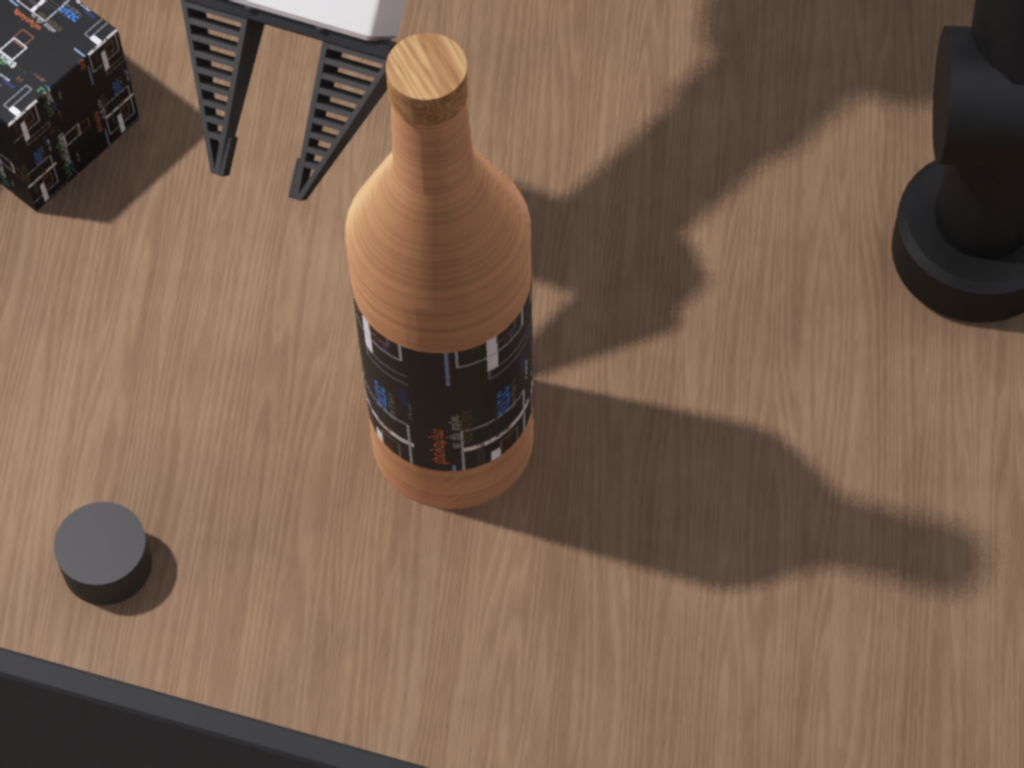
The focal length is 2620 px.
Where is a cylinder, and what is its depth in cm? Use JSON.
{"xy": [103, 553], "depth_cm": 118.1}
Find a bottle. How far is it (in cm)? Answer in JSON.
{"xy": [442, 293], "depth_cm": 104.6}
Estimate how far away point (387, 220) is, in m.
1.034
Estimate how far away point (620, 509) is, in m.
1.214
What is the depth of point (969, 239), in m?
1.223
